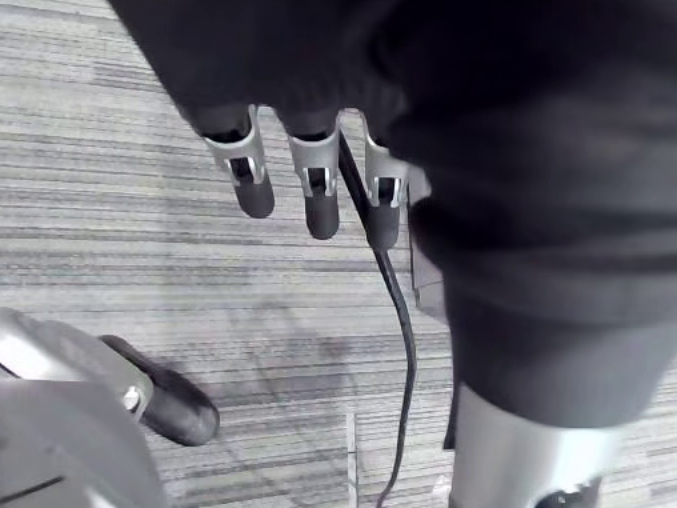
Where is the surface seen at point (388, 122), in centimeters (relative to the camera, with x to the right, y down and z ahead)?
(1.0, -2.7, 8.6)

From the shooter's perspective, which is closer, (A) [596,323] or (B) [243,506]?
(A) [596,323]

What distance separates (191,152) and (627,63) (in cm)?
63.7

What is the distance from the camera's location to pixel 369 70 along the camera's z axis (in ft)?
0.25

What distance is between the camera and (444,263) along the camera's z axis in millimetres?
73

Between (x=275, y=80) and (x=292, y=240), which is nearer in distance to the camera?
(x=275, y=80)

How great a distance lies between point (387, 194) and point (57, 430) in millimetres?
200

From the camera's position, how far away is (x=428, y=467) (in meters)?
0.61

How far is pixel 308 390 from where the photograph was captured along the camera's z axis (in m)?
0.60

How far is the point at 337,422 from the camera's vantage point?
596 millimetres

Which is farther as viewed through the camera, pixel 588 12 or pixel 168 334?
pixel 168 334

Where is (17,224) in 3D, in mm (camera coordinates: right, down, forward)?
(-411, -36, 560)

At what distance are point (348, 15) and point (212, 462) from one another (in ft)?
1.99

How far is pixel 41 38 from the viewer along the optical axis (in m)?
0.60

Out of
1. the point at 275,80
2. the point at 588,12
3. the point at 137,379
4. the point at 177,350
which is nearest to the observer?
the point at 588,12

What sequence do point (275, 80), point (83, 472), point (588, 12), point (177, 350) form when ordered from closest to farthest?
point (588, 12)
point (275, 80)
point (83, 472)
point (177, 350)

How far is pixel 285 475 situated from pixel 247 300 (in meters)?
0.25

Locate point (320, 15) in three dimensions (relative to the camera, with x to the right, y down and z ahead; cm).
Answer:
(-0.3, -3.9, 7.0)

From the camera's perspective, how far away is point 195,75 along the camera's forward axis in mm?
95

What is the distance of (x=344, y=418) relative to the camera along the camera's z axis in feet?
1.97

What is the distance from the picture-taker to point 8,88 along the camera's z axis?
586 mm

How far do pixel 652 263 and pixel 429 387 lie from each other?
2.051ft

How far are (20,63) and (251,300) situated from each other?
439 millimetres
